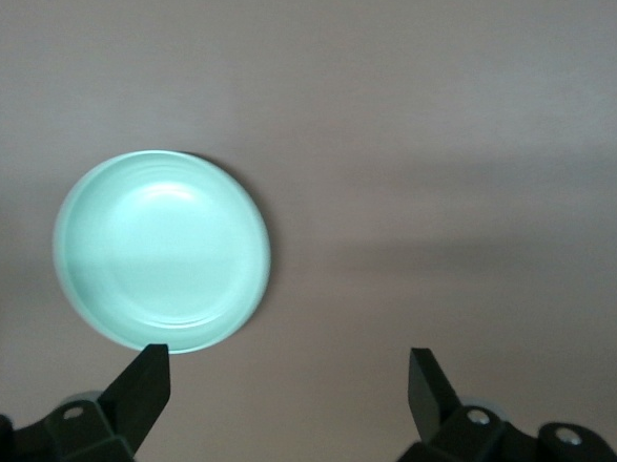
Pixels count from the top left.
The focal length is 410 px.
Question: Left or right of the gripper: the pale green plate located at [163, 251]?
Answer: left

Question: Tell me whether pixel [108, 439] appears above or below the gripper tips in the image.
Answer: below

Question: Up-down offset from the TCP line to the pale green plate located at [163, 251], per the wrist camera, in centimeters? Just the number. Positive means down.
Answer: -0.6

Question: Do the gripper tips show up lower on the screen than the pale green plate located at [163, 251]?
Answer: yes

